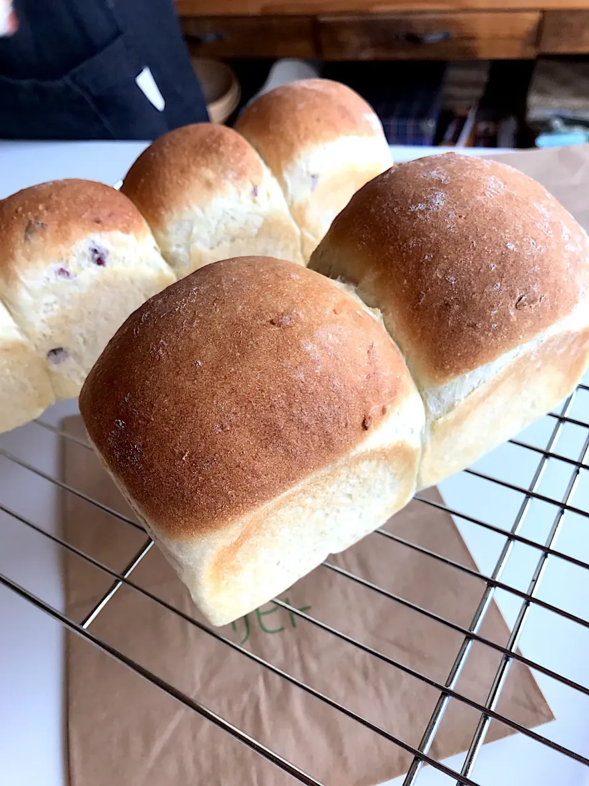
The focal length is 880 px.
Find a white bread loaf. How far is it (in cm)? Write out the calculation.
Pixel: (255, 427)
Endpoints: (233, 260), (271, 597)
Span in pixels = √((271 − 233)² + (597 − 260)²) = 339 px
True span ≈ 12.0 cm
Distance from the camera = focal length × true span ÷ span in pixels = 880 × 12.0 ÷ 339 = 31.2 cm
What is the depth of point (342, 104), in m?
0.414
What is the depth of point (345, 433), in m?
0.311
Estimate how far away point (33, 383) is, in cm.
38.0
